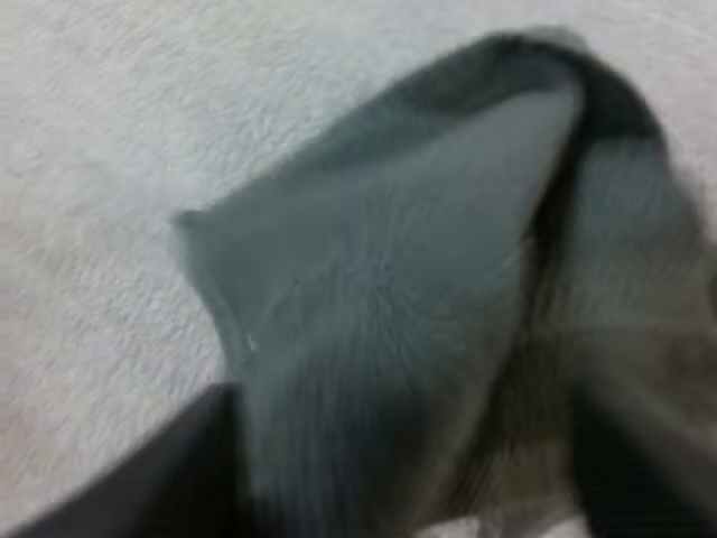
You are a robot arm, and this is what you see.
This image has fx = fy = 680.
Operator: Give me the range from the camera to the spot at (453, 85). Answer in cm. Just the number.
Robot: 29.5
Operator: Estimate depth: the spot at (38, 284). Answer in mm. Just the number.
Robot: 385
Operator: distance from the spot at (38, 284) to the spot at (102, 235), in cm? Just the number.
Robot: 4.6
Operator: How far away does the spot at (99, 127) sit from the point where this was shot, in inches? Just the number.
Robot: 15.5
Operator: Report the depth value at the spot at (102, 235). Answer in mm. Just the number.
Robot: 380
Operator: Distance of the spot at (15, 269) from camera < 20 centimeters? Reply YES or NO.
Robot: NO
